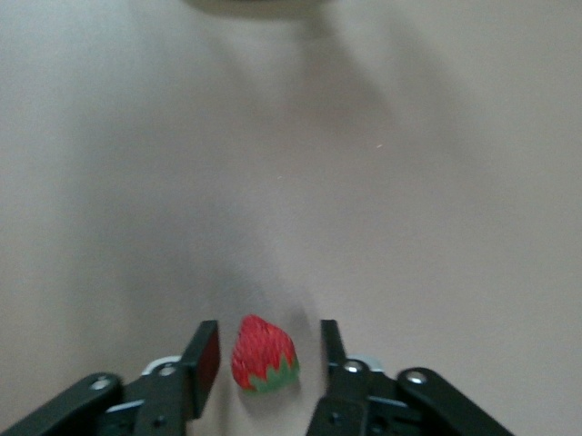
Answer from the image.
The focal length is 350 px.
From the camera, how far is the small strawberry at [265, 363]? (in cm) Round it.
16
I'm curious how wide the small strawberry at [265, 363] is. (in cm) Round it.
3
